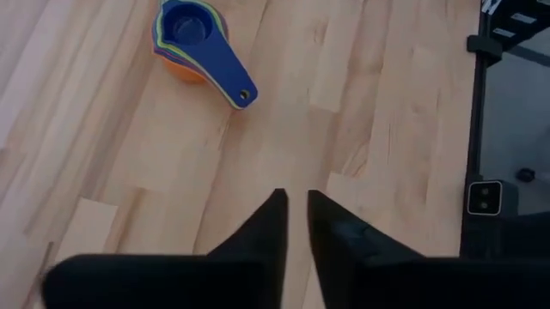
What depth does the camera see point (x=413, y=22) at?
It's 0.425 metres away.
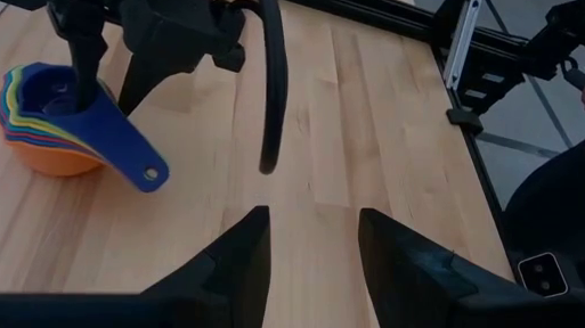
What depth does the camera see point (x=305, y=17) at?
It's 0.569 metres away.
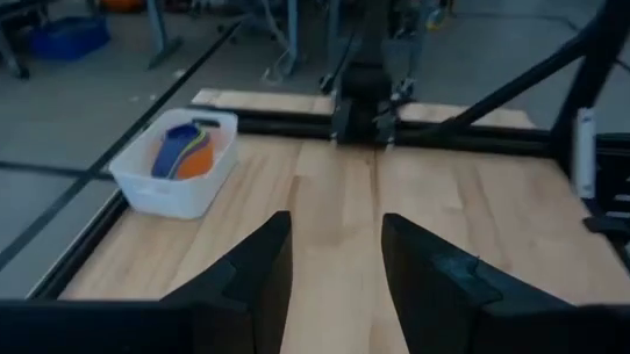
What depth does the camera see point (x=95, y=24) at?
It's 3.489 metres away.
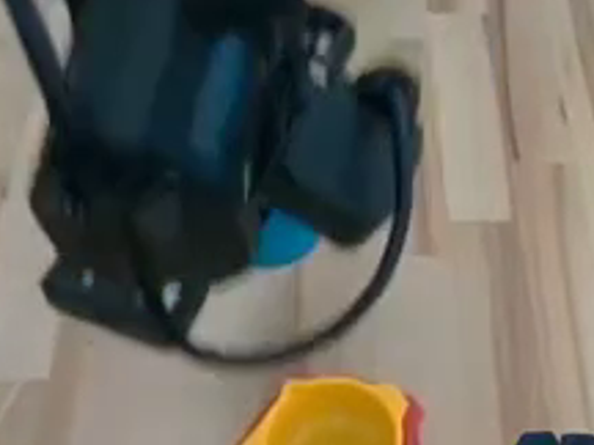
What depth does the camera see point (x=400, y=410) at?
It's 0.424 metres away.
